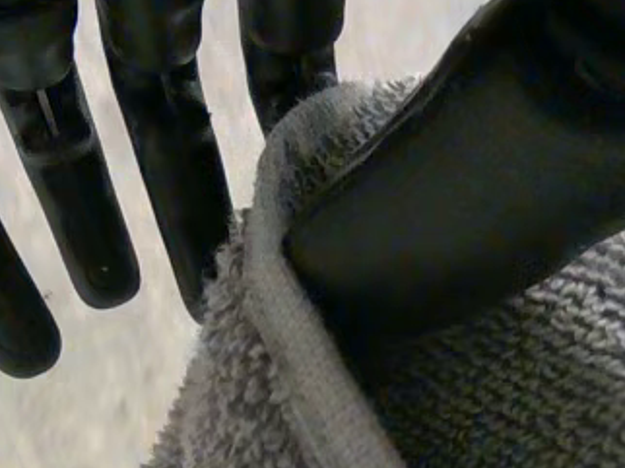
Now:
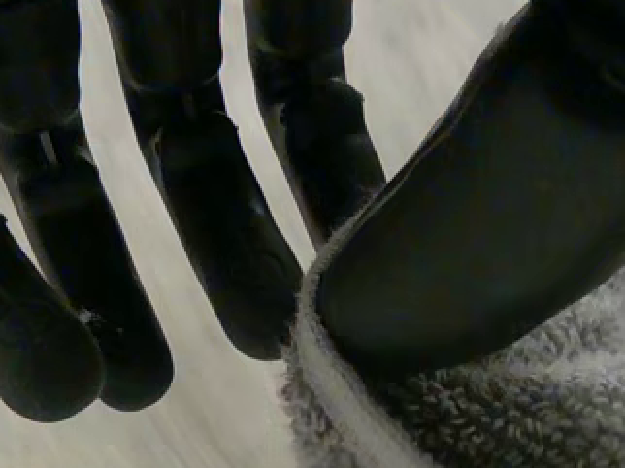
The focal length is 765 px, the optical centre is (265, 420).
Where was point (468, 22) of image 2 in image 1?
out of view
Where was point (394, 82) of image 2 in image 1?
out of view
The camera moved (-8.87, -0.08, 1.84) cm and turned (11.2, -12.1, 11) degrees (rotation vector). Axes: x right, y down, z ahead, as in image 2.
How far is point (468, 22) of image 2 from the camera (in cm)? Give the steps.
Same point in image 1: out of view, so can't triangulate
Estimated depth ≈ 85.8 cm
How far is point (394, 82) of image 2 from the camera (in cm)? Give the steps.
Same point in image 1: out of view, so can't triangulate
Estimated depth ≈ 80.3 cm
